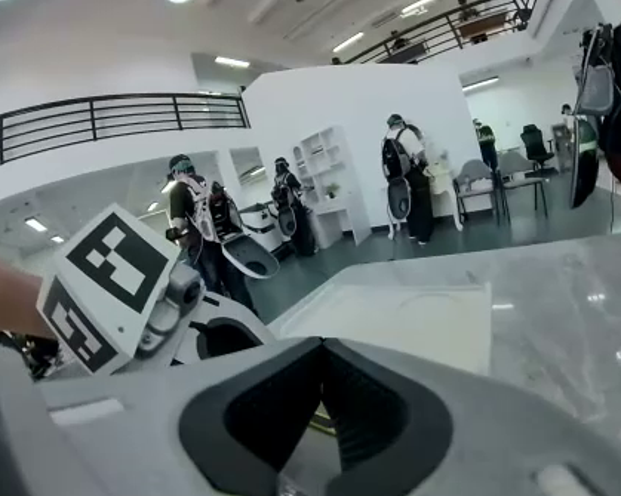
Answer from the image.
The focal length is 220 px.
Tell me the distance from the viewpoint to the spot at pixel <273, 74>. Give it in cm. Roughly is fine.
The spot at pixel <273, 74> sits 347 cm from the camera.
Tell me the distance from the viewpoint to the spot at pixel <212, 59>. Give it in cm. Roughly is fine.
The spot at pixel <212, 59> sits 407 cm from the camera.
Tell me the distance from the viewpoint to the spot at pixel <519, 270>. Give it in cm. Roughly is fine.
The spot at pixel <519, 270> sits 33 cm from the camera.
